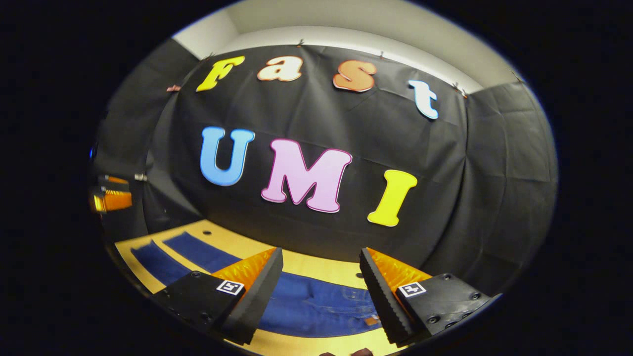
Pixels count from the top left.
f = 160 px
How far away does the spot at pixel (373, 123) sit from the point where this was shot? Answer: Somewhere near 60.1 cm.
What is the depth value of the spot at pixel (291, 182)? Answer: Looks like 67.8 cm.
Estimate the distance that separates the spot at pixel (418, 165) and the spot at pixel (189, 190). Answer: I get 126.7 cm.
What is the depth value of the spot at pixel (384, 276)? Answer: 8.0 cm.
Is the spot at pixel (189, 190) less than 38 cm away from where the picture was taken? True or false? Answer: false
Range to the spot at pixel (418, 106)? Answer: Roughly 54.8 cm.
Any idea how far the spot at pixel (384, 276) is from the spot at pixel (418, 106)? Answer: It's about 78.7 cm.
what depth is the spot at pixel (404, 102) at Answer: 55.8 cm or so.
